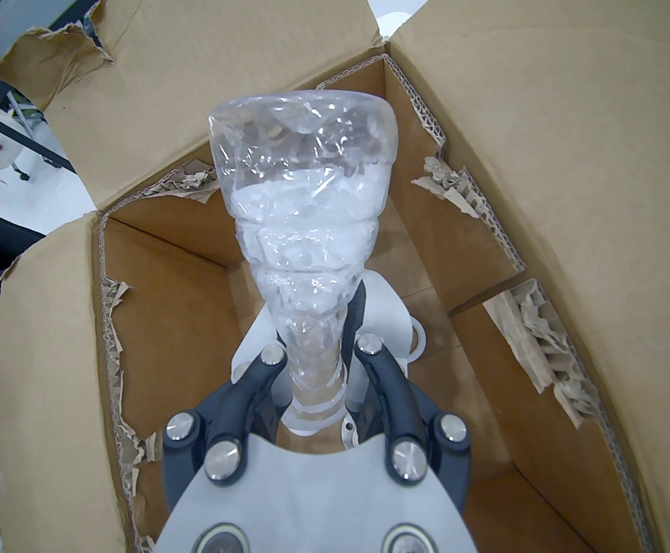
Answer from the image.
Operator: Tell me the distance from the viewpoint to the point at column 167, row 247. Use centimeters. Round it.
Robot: 25
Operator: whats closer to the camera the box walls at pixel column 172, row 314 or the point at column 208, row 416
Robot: point at column 208, row 416
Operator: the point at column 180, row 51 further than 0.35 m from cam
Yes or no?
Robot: No
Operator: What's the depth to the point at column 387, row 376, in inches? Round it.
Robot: 3
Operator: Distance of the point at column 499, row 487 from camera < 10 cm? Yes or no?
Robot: No
